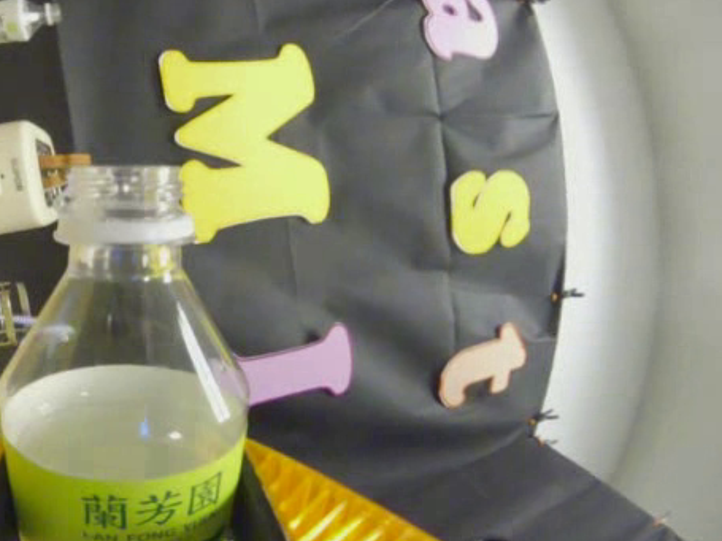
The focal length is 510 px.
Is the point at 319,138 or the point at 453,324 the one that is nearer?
the point at 319,138

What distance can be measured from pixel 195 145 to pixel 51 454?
0.71 metres

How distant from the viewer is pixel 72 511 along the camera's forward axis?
0.278 feet

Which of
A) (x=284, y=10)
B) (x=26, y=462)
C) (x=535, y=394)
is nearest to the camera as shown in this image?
(x=26, y=462)

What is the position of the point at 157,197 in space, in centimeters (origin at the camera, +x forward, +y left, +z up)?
(9.9, 4.2, 1.8)

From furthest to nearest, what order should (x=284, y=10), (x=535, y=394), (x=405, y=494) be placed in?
(x=535, y=394) → (x=405, y=494) → (x=284, y=10)

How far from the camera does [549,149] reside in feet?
3.82

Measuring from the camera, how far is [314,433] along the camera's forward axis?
97.9 cm

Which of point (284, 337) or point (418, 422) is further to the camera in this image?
point (418, 422)

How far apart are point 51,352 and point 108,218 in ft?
0.12

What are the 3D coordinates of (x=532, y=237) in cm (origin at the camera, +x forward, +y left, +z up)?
(118.2, -42.7, 7.9)

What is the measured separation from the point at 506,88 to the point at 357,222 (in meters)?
0.52

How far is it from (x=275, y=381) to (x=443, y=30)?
2.735 feet

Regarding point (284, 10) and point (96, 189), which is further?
point (284, 10)

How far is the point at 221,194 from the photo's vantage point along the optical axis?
30.09 inches

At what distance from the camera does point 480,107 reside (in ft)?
3.33

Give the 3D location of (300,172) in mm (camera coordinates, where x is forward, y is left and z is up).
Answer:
(831, 95, 184)

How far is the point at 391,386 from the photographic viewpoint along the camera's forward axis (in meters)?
1.04

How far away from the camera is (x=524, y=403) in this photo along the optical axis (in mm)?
1328

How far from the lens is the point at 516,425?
4.263ft

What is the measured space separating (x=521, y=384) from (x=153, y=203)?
134.3 centimetres

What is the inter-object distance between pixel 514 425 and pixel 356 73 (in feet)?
3.49

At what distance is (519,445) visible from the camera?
4.028 feet
